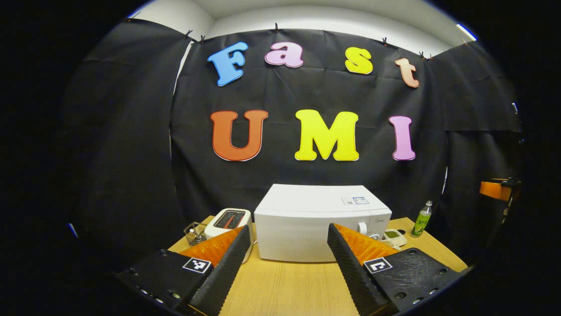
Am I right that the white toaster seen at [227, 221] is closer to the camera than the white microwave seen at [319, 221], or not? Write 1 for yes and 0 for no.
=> 0
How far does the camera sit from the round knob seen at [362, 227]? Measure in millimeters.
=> About 360 mm
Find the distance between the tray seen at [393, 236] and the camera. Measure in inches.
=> About 19.5 in
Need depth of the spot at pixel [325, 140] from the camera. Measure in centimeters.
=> About 81.5 cm
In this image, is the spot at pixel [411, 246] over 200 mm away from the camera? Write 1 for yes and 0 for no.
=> 1
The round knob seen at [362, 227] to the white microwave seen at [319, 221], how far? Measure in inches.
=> About 5.0 in
